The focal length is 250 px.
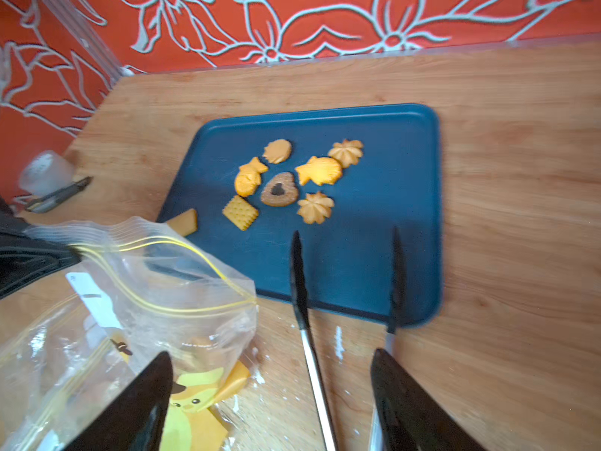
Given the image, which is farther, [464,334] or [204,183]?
[204,183]

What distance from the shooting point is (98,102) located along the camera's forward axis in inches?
25.48

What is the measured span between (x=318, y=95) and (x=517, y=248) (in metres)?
0.327

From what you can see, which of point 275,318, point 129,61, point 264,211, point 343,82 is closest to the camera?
point 275,318

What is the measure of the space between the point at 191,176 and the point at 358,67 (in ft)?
1.089

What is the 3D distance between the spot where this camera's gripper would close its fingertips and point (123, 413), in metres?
0.049

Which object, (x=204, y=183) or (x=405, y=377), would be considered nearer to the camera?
(x=405, y=377)

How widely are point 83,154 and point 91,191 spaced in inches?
5.76

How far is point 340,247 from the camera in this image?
0.302 m

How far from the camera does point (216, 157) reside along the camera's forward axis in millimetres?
414

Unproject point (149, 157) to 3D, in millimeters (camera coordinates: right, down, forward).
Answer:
(-302, -126, 469)

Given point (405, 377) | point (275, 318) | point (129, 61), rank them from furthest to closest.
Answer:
point (129, 61) → point (275, 318) → point (405, 377)

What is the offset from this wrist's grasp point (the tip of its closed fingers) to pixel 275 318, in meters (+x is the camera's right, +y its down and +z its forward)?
(-0.020, 0.050, 0.192)

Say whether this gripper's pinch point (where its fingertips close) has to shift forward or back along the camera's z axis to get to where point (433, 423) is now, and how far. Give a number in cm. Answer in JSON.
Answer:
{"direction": "back", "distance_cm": 2.8}

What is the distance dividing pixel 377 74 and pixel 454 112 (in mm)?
133

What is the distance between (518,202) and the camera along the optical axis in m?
0.285

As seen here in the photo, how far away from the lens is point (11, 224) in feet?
0.524

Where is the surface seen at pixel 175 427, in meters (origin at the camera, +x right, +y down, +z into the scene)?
(-0.128, 0.192, 0.248)

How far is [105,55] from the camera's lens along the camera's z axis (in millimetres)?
625

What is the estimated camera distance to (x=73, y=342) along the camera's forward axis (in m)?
0.317

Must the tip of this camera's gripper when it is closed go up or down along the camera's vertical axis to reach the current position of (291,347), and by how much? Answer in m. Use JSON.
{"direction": "down", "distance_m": 0.072}

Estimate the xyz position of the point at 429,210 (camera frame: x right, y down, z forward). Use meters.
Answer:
(0.140, -0.016, 0.297)

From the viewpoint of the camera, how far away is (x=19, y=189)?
0.516 metres

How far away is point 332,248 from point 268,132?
0.217 meters

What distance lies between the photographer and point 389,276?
10.94 inches

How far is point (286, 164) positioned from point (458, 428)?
33.6 centimetres

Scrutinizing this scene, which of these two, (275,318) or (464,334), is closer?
(464,334)
